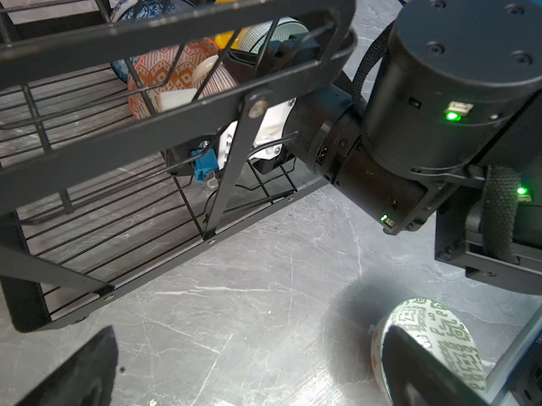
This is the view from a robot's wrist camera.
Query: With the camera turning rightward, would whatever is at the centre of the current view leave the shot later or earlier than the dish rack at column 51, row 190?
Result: later
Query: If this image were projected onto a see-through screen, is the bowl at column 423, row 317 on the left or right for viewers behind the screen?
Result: left
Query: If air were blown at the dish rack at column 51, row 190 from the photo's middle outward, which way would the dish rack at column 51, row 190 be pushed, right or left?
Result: left
